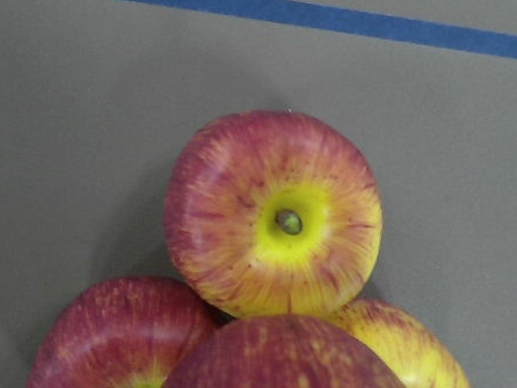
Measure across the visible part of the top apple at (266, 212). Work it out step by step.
Actual span ≈ 6.6 cm
Opposite edges: (165, 214), (380, 211)
Span in pixels = sqrt((380 - 165)^2 + (214 - 211)^2) = 215 px
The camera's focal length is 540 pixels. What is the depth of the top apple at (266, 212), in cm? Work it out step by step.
Distance from the camera = focal length * actual span / span in pixels = 540 * 6.6 / 215 = 16.6 cm
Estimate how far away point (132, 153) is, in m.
0.21
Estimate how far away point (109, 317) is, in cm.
16.5
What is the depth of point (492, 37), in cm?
22.3
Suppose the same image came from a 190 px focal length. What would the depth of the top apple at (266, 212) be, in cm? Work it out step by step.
Distance from the camera = focal length * actual span / span in pixels = 190 * 6.6 / 215 = 5.8 cm
